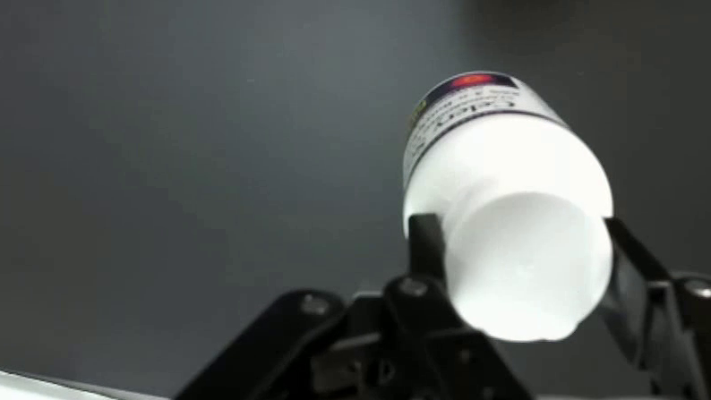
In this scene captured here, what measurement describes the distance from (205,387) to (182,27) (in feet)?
0.98

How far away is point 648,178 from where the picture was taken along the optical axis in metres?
0.37

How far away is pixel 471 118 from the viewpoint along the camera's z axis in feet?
0.59

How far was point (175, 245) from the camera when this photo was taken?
17.02 inches

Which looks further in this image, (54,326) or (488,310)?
(54,326)

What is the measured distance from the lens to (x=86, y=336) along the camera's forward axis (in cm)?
48.0

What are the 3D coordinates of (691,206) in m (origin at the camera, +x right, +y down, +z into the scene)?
(0.197, 0.004, 0.372)

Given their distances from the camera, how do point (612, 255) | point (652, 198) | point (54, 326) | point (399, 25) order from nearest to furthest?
point (612, 255), point (399, 25), point (652, 198), point (54, 326)

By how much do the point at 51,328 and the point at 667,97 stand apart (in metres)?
0.43

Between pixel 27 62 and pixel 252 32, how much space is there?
133mm

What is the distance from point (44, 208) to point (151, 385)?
153 millimetres

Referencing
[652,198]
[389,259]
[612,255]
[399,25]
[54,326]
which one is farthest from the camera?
[54,326]

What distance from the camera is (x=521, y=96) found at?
0.673ft

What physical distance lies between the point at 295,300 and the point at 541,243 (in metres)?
0.07

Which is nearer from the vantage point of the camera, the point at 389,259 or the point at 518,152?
the point at 518,152

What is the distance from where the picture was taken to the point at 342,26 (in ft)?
1.15

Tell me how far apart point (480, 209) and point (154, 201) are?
308 millimetres

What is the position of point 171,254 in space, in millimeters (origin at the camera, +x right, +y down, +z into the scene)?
(-118, 35, 437)

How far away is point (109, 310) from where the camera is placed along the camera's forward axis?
46.6 cm

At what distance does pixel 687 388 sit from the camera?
0.10m

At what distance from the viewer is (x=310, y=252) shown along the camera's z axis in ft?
1.39

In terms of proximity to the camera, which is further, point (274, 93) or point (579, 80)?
point (274, 93)

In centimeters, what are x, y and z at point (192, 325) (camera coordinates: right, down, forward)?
(-11.1, 8.6, 46.3)
